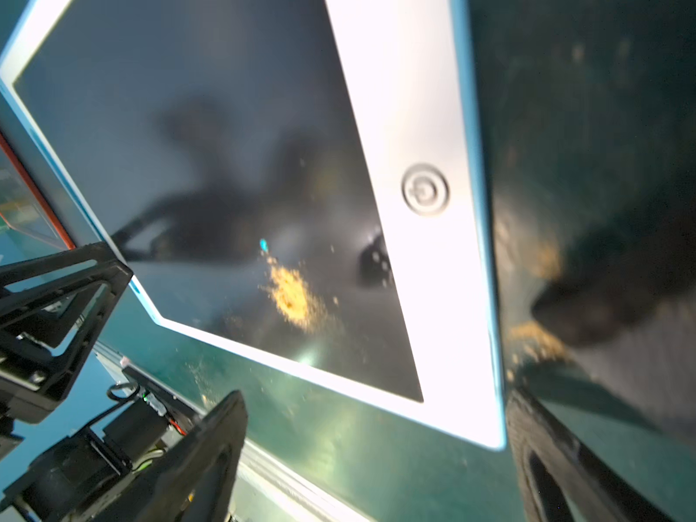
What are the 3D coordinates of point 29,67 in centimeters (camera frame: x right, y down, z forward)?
(-17.5, -9.9, 17.0)

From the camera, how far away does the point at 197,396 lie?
0.34m

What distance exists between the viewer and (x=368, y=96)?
0.07 metres

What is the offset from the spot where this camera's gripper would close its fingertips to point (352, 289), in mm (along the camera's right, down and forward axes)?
(-6, -37, 18)

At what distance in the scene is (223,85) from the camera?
0.331 ft

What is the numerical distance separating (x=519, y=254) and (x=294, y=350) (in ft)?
0.41

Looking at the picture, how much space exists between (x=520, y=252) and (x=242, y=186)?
0.10 meters

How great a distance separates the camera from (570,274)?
0.231ft

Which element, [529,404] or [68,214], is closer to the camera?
[529,404]

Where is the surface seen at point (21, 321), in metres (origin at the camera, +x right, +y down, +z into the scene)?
(-0.192, 0.033, 0.190)

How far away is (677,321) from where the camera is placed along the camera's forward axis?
0.206 feet

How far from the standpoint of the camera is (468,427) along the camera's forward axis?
119 mm

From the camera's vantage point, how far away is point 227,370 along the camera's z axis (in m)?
0.25

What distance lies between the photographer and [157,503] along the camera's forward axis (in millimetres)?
70

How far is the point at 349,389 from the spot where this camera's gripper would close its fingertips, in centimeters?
6.1

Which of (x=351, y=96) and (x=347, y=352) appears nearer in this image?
(x=351, y=96)

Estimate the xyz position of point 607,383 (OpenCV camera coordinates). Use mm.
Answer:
(74, 33, 79)

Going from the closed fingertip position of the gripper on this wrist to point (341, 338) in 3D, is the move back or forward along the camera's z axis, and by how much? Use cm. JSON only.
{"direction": "forward", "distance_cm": 3.9}

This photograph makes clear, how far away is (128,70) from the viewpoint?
12.5cm

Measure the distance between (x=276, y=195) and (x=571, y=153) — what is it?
0.09 meters

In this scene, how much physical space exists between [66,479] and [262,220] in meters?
0.45

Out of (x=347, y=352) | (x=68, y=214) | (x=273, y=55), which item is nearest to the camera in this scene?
(x=273, y=55)

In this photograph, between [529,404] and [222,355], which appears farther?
[222,355]

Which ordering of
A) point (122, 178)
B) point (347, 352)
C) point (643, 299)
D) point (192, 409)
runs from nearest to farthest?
point (643, 299), point (347, 352), point (122, 178), point (192, 409)

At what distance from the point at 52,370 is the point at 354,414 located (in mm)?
173

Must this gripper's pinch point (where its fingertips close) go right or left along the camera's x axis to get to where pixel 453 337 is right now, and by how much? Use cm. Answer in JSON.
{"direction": "right", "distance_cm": 2.9}

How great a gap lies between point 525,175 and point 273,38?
7.7 centimetres
